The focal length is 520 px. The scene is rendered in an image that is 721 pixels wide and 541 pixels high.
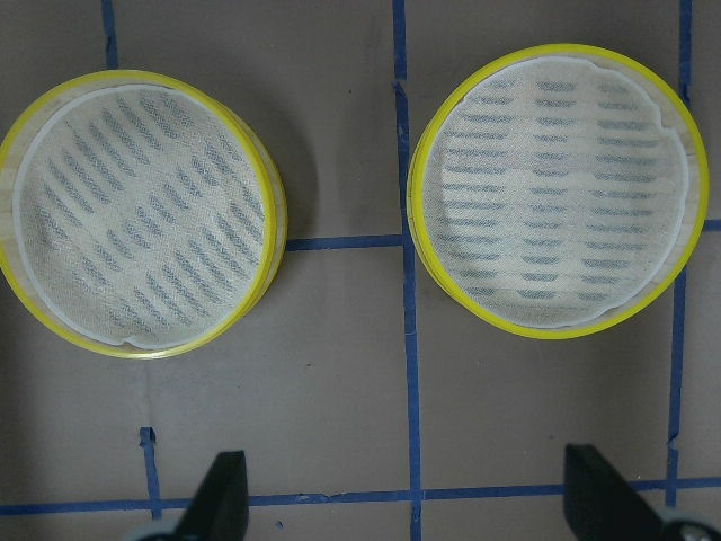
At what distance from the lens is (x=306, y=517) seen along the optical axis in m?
0.493

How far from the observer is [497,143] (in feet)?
1.381

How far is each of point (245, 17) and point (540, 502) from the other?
0.504m

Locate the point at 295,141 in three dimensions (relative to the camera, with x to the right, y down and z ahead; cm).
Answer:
(-5.7, -11.0, 44.6)

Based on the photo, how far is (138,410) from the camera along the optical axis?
481mm

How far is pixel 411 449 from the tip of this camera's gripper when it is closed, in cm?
34.2

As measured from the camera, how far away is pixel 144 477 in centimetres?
49.0

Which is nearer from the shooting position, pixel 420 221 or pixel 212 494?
pixel 212 494

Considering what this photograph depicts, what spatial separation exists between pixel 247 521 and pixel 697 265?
46.0 cm

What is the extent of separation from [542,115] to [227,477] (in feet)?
1.246

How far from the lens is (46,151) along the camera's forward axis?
1.367 feet

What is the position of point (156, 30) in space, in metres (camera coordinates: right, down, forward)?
(-0.172, -0.200, 0.435)

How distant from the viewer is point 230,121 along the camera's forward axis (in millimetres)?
384

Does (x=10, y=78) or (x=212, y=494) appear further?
(x=10, y=78)

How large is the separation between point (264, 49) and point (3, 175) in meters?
0.225

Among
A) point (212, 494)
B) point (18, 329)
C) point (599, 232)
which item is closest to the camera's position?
point (212, 494)

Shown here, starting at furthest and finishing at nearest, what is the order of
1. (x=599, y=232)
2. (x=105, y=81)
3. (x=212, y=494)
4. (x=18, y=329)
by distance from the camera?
(x=18, y=329) > (x=599, y=232) > (x=105, y=81) > (x=212, y=494)

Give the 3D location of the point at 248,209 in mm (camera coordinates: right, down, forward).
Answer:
(-93, -50, 425)

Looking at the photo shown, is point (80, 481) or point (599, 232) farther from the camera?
point (80, 481)

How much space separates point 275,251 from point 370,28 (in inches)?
7.94

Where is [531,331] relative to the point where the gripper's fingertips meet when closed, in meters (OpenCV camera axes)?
(0.122, -0.009, 0.256)

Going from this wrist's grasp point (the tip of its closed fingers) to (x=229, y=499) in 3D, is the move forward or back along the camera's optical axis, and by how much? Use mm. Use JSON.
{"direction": "back", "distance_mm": 32}

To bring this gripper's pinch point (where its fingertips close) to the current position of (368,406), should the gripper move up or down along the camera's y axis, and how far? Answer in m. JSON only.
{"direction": "down", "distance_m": 0.066}

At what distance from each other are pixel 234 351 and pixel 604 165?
0.352 m

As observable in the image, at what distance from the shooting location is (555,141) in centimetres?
42.2

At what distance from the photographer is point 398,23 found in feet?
1.422

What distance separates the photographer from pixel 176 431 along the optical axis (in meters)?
0.483
